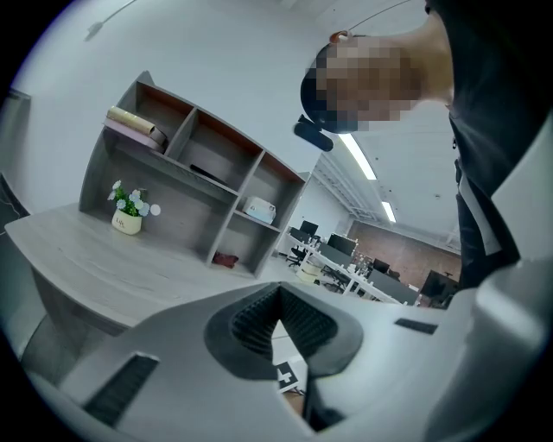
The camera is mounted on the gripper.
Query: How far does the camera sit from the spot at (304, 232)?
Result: 291.9 cm
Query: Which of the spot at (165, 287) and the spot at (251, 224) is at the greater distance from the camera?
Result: the spot at (251, 224)
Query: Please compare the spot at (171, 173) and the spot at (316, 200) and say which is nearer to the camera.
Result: the spot at (171, 173)
